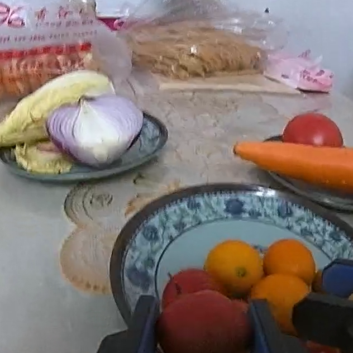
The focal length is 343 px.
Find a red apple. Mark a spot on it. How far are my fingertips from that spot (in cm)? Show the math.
Where the fingertips would meet: at (199, 308), depth ≈ 13.1 cm
Red apple: at (204, 334), depth ≈ 9.9 cm
Forward = object depth - fingertip depth = 9.9 - 13.1 = -3.2 cm
Right of the fingertips ≈ 0.2 cm
Down from the fingertips ≈ 0.0 cm
Distance = √(forward² + right² + down²) = √((-3.2)² + 0.2² + 0.0²) = 3.2 cm
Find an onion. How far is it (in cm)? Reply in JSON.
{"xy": [94, 128], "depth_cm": 27.4}
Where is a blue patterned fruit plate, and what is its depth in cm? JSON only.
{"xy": [214, 206], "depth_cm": 25.9}
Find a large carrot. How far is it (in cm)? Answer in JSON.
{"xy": [332, 167], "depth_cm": 27.4}
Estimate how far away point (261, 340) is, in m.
0.09
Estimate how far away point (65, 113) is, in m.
0.28
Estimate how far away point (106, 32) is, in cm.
46.8
